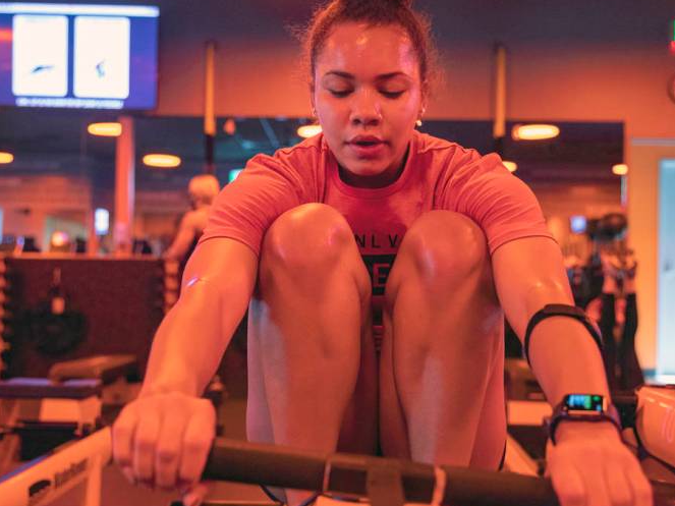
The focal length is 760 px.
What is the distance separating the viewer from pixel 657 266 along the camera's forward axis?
696cm

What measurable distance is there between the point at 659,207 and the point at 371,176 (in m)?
6.27

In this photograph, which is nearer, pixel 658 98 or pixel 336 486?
pixel 336 486

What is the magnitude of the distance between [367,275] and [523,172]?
513cm

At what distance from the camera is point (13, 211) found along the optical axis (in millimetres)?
9559

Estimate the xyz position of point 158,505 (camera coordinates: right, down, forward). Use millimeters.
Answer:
(-647, 913, 2752)

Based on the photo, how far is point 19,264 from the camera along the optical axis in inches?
202

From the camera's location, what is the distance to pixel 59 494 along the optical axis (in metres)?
2.21

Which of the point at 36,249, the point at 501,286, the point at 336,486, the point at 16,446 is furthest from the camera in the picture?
the point at 36,249

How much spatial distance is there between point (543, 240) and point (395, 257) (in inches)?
12.7

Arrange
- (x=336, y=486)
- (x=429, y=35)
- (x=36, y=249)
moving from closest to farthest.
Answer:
(x=336, y=486)
(x=429, y=35)
(x=36, y=249)

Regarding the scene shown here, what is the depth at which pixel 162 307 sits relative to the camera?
499 centimetres

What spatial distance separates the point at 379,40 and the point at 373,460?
0.76 m

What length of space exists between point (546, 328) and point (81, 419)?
2.14 meters

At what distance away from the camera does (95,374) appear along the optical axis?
12.0ft

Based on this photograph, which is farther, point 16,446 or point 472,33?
point 472,33

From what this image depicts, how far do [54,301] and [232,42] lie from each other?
247 centimetres

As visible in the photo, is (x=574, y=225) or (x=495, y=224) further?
(x=574, y=225)

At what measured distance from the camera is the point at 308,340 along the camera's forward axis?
1130mm

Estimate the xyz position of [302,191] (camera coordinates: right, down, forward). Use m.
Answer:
(-0.06, -0.11, 1.41)

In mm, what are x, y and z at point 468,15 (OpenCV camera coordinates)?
(1030, -1858, 5996)

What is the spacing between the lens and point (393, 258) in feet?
4.61

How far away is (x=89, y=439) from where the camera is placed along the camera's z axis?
246 cm
